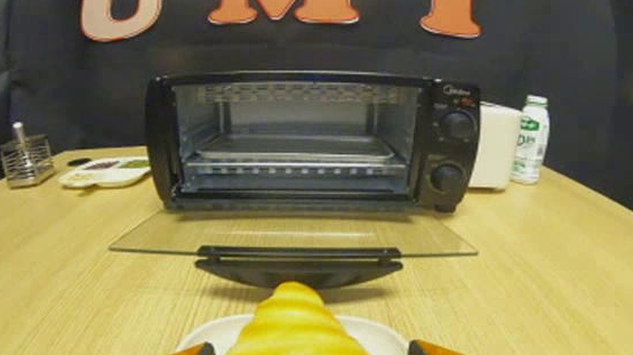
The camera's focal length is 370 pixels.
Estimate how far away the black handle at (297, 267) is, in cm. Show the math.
True span ≈ 15.1 cm
Opposite edges: (194, 266), (400, 269)
Apparent span = √((400 - 194)² + (269 - 266)²) = 206 px
Distance = focal length · true span / apparent span = 370 · 15.1 / 206 = 27.1 cm
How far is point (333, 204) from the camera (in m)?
0.420
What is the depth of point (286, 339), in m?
0.172
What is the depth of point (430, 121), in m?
0.361
